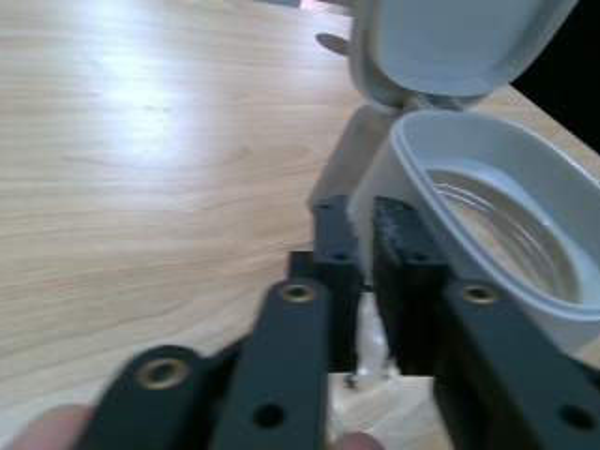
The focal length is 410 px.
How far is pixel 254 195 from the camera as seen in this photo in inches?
9.05

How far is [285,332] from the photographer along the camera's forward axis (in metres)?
0.064

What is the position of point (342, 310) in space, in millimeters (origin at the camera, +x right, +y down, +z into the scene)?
(8, 17, 80)

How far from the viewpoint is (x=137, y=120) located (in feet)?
0.802

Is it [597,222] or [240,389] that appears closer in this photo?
[240,389]

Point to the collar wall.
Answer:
[383,179]

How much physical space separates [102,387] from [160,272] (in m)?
0.051

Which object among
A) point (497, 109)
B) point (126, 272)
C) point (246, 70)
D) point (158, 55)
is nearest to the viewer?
point (126, 272)

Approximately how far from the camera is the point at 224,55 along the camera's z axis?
33.4 centimetres

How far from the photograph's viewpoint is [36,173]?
0.643ft

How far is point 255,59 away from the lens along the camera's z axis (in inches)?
13.65

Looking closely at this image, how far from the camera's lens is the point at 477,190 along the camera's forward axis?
0.149m

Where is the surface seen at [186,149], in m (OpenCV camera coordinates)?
(-0.066, -0.044, 0.240)

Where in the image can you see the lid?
[456,38]

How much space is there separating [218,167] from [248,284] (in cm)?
8.1

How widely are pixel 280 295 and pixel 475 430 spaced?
39mm

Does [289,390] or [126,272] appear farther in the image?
[126,272]

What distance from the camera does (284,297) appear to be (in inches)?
2.87

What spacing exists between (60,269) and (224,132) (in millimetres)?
131
